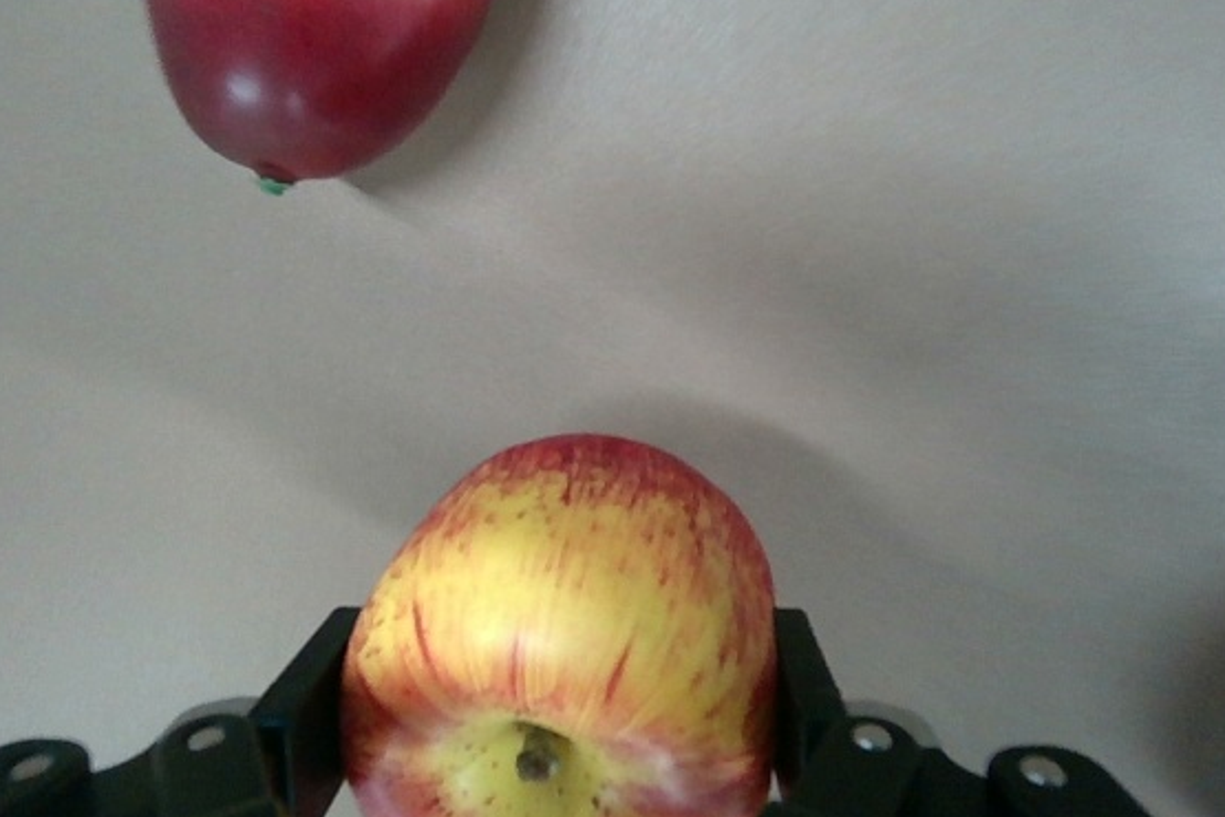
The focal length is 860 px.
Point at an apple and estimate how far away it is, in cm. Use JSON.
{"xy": [557, 690], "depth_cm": 11.6}
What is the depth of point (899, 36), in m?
0.18
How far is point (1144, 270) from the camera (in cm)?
18.6
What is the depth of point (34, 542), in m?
0.26
